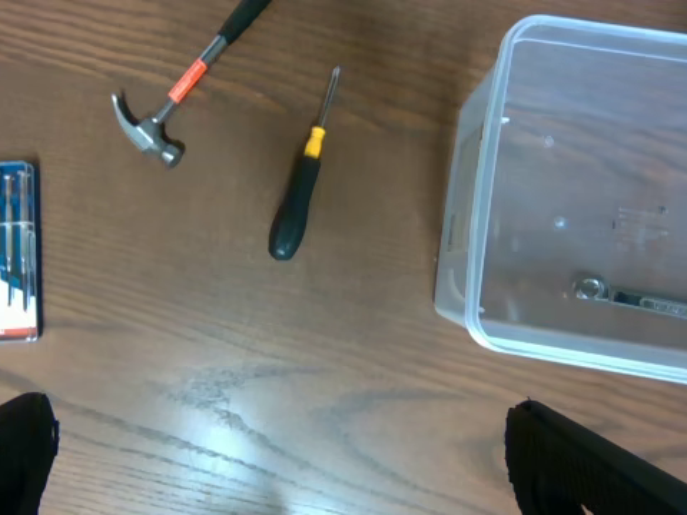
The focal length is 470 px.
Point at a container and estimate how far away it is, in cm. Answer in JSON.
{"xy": [588, 255], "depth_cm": 34.0}
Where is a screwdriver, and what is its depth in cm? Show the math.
Position in the image: (286, 235)
Edge pixels: (278, 260), (340, 74)
Apparent size = sqrt((340 - 278)**2 + (260 - 74)**2) = 196 px
Actual size ~ 14.8 cm
Depth = focal length * actual size / apparent size = 470 * 14.8 / 196 = 35.5 cm
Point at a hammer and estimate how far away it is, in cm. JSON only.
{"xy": [143, 130], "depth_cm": 34.3}
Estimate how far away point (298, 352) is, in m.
0.34
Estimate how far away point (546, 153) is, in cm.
34.4
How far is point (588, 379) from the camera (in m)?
0.34
